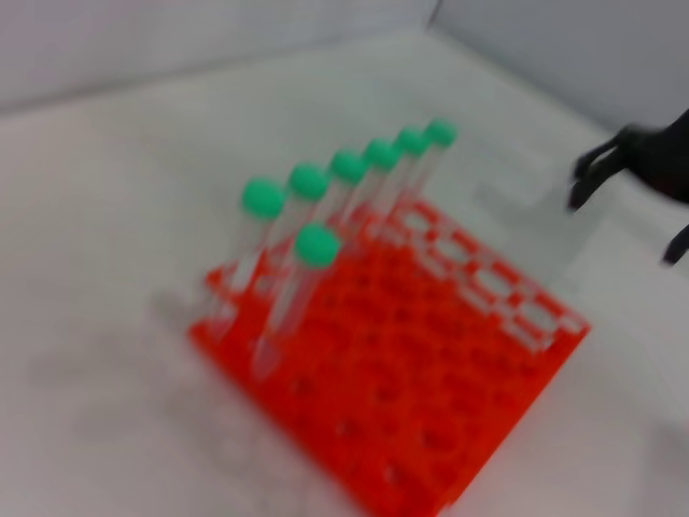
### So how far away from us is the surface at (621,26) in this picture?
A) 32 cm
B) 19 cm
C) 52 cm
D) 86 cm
D

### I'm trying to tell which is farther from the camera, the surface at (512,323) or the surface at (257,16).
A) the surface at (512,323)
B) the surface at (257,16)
B

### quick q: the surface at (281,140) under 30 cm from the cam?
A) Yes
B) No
B

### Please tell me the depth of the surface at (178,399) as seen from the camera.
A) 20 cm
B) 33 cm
B

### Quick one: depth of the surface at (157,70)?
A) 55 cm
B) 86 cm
A

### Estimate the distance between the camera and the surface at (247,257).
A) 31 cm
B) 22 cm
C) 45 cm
A

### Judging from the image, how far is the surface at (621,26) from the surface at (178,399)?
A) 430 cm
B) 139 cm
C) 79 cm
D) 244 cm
C

